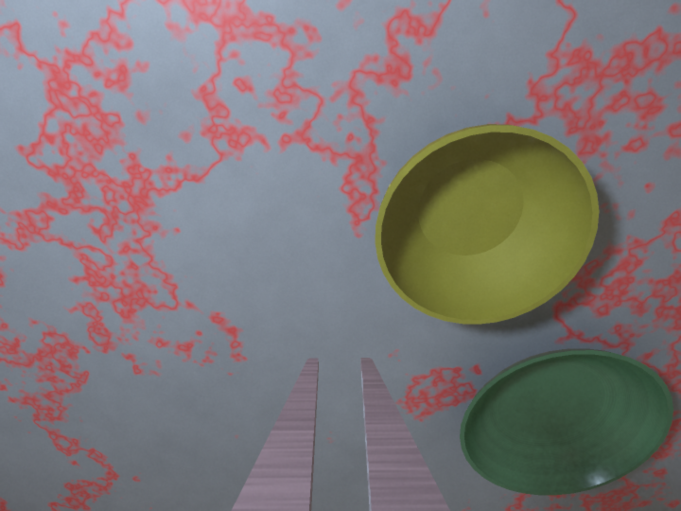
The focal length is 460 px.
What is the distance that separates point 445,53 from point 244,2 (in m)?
0.098

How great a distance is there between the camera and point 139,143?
251 millimetres

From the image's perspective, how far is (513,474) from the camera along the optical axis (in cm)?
33.6

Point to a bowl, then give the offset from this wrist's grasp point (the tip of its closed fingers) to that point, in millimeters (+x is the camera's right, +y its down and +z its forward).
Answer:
(486, 223), offset (83, -48, 131)

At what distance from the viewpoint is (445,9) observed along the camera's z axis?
215 mm

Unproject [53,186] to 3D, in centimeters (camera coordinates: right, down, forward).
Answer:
(-16.4, -3.9, 26.5)

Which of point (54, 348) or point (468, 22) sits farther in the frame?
point (54, 348)

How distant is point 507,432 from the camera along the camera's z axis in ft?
1.104

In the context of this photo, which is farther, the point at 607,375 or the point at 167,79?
the point at 607,375

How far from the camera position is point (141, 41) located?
0.743 ft

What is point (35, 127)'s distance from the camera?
0.249 metres

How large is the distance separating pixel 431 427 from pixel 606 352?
13.4 cm

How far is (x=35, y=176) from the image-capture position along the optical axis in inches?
10.32

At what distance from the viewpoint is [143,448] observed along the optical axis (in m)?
0.367

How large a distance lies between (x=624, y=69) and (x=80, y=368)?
1.247 feet

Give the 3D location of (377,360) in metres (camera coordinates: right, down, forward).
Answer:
(0.025, 0.071, 0.316)

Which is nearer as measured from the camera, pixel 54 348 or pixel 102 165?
pixel 102 165

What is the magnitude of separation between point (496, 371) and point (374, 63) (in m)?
0.214
